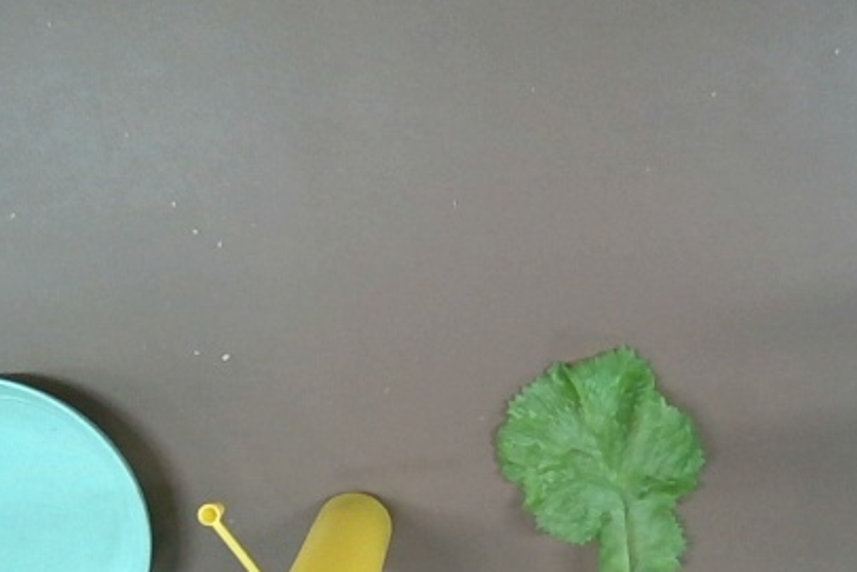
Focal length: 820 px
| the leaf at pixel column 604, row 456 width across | 11.3 centimeters |
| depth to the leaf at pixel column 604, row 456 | 49.8 centimeters |
